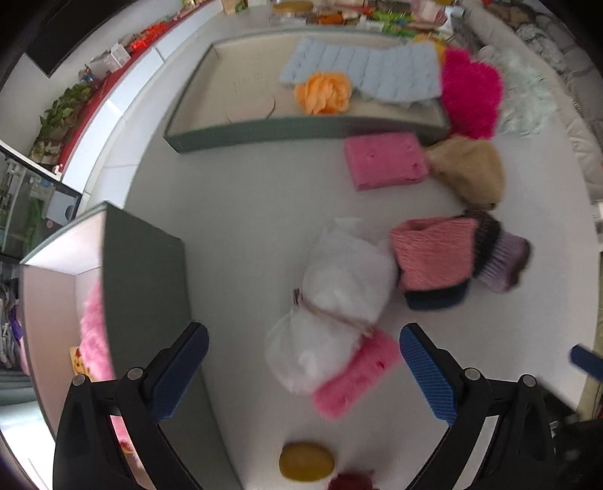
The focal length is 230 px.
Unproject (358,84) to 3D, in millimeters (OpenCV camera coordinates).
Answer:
(58, -180, 188)

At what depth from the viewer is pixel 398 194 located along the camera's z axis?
0.596 feet

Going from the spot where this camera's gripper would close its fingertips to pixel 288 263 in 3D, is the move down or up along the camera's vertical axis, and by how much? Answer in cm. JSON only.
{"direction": "up", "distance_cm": 3.1}

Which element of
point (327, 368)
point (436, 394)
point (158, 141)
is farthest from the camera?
point (158, 141)

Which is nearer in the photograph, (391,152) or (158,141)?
(391,152)

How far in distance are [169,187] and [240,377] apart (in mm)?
184

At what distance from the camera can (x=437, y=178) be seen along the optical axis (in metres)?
0.184

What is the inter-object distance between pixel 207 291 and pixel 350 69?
0.870ft

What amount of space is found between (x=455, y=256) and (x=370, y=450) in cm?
16.9

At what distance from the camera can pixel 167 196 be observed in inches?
7.55

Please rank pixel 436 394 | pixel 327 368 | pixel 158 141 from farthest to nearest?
pixel 158 141 → pixel 327 368 → pixel 436 394

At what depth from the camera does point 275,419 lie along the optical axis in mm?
149

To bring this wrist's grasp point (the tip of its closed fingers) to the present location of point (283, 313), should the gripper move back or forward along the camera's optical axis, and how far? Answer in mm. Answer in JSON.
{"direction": "forward", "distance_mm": 36}

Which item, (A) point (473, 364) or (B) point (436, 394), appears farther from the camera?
(A) point (473, 364)

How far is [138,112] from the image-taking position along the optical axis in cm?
89.2

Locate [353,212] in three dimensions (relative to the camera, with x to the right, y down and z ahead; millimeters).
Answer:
(41, -36, 181)

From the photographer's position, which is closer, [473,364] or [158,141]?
[473,364]

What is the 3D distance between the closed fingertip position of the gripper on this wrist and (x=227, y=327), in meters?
0.070

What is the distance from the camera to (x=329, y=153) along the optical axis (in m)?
0.193

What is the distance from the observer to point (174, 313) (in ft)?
0.485

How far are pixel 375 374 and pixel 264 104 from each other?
26.3 cm

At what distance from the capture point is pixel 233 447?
145 mm

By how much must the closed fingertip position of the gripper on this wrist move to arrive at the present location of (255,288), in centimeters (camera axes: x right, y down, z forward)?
(-3.5, -1.2, 4.1)

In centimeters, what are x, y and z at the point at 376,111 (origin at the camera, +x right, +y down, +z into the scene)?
(7.3, -14.6, 19.0)

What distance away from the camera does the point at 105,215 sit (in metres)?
0.094

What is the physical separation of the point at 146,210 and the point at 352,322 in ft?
0.704

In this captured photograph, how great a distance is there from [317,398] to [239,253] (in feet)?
0.414
